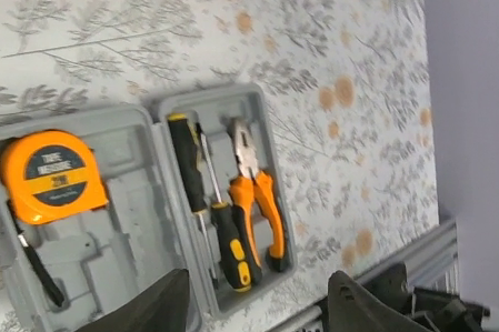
Prompt: Would the robot find the tape measure seen at x=48, y=168 too wide for its fingers, which open to 3 cm? Reply YES or NO.
Response: YES.

Prompt: Which direction on screen, down or up, brings the tape measure seen at x=48, y=168 to the tool case seen at x=107, y=253?
Response: Down.

Prompt: Would carrying the orange-handled pliers seen at x=253, y=184 to the tape measure seen at x=48, y=168 move it farther from the camera or closer to the camera?
Response: Closer.

Prompt: Pretend the robot grabs the orange-handled pliers seen at x=253, y=184 and brings it to the tape measure seen at x=48, y=168. Does the gripper carry it left or right in the frame?
Response: Left.

Prompt: Keeping the orange-handled pliers seen at x=253, y=184 where it is, which way must the tool case seen at x=107, y=253 be moved to reach it, right or left?
Response: Right.

Prompt: Taking the orange-handled pliers seen at x=253, y=184 as the starting point, is the tool case seen at x=107, y=253 up or down in the frame?
Response: Down.

